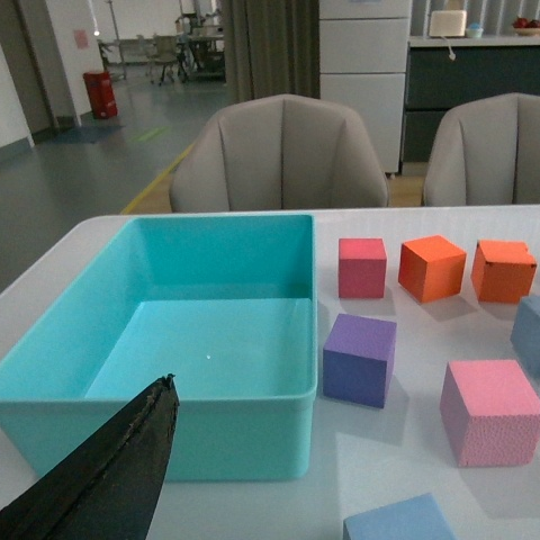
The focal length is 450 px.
Question: fingertips to the purple cube located at column 359, row 348 under 200 millimetres?
Answer: no

